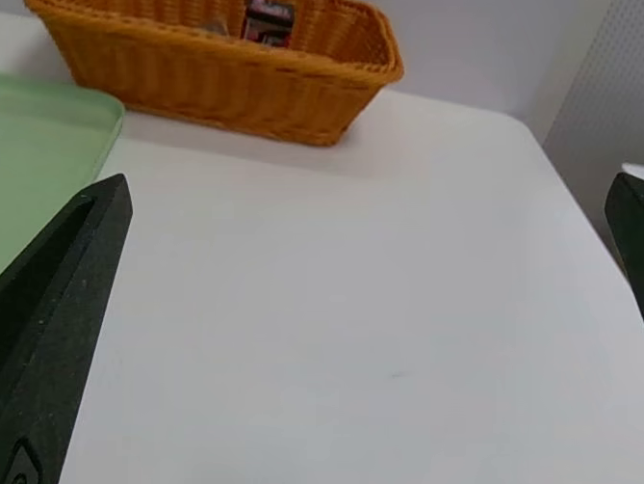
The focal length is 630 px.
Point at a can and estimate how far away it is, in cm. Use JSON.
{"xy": [268, 20], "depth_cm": 52.3}
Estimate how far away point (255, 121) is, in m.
0.526
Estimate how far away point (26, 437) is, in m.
0.080
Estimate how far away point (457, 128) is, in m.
0.664
